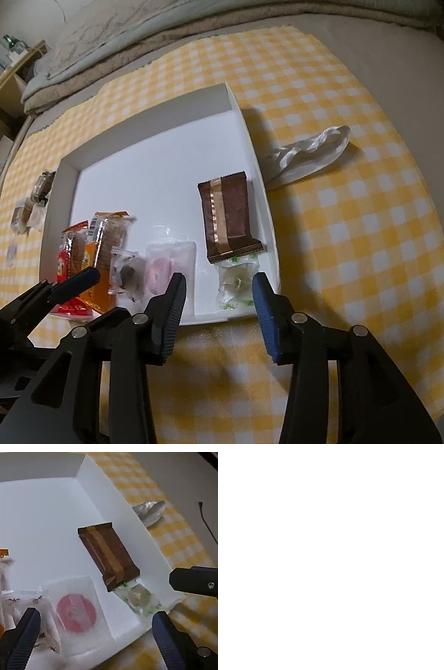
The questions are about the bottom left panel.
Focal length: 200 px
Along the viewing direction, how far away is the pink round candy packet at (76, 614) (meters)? 0.178 m
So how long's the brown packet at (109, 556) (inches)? 3.0 in
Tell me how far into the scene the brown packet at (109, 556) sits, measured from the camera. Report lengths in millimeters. 216 mm
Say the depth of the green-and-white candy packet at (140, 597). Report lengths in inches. 8.1 in
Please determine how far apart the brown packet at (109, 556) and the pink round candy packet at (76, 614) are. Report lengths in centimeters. 7.4 cm
